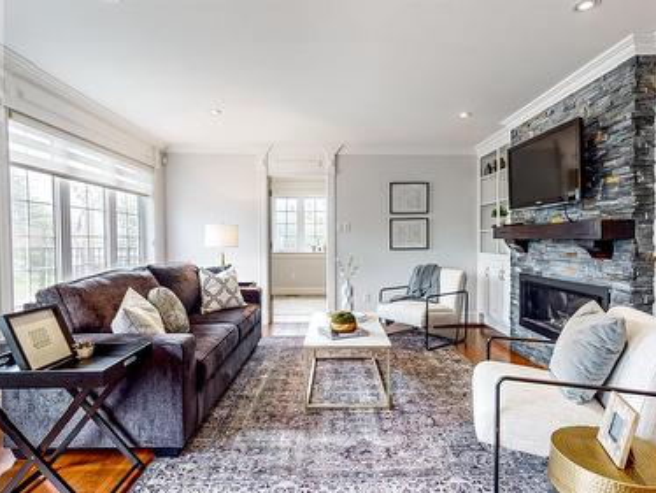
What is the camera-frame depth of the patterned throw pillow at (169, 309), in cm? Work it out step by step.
Edges: (157, 286), (184, 332)
Physical size across the line of sight ≈ 39.3 cm
Size in the image = √((184 − 157)² + (332 − 286)²) = 53 px
Focal length ≈ 400 px
Distance from the camera = focal length × physical size / size in the image = 400 × 39.3 / 53 = 296.6 cm
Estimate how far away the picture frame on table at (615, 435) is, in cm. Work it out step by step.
Edges: (623, 396), (611, 460)
Physical size across the line of sight ≈ 23.0 cm
Size in the image = √((623 − 611)² + (460 − 396)²) = 65 px
Distance from the camera = focal length × physical size / size in the image = 400 × 23.0 / 65 = 141.5 cm
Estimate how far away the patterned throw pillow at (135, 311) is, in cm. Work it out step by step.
Edges: (110, 324), (164, 325)
Physical size across the line of sight ≈ 33.2 cm
Size in the image = √((164 − 110)² + (325 − 324)²) = 54 px
Distance from the camera = focal length × physical size / size in the image = 400 × 33.2 / 54 = 245.9 cm
